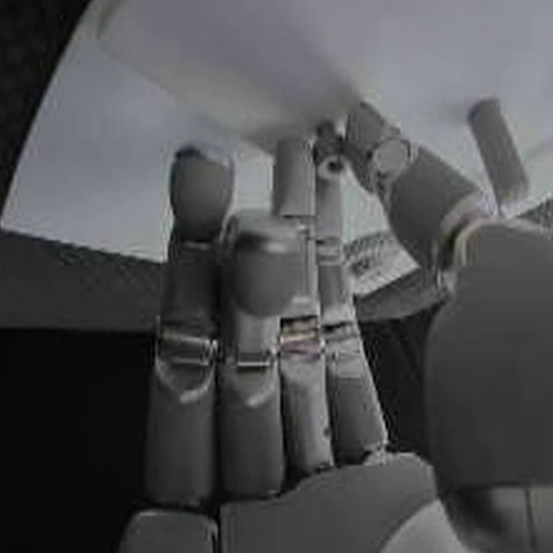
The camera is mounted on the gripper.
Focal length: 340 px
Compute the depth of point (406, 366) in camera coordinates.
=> 145 centimeters
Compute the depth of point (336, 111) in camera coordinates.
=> 12 centimeters
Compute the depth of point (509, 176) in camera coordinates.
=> 11 centimeters
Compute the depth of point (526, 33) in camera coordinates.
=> 9 centimeters
